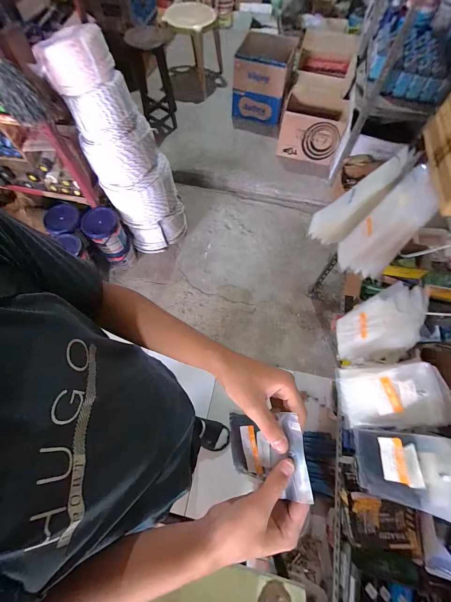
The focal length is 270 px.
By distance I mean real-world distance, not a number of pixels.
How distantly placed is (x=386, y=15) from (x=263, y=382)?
106.82 inches

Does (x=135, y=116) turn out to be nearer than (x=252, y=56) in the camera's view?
Yes

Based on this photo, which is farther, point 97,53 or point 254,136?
point 254,136

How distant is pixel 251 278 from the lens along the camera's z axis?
5.620ft

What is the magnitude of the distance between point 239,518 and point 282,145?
7.240 ft

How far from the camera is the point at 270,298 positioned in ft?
5.12

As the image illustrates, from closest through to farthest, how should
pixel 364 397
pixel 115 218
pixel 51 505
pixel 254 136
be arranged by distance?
pixel 51 505
pixel 364 397
pixel 115 218
pixel 254 136

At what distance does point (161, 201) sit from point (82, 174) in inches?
15.03

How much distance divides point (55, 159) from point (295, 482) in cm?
158.0

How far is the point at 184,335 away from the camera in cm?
38.2

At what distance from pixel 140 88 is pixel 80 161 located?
4.531 feet

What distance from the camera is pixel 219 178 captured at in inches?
79.07

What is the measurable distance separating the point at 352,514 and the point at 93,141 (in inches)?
62.71

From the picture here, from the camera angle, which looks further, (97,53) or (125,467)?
(97,53)

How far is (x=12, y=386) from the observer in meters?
0.20

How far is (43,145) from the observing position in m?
1.15

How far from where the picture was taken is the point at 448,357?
779mm

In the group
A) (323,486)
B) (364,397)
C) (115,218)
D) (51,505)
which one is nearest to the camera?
(51,505)

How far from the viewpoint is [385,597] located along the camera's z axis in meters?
0.64

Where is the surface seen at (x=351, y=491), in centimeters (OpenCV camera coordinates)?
(34.6, 52.2, 72.9)

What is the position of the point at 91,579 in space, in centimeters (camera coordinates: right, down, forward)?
(-14.7, 30.4, 29.0)

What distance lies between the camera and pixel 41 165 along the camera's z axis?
4.115 feet

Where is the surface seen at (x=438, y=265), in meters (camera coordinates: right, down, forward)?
(0.788, -0.131, 0.984)
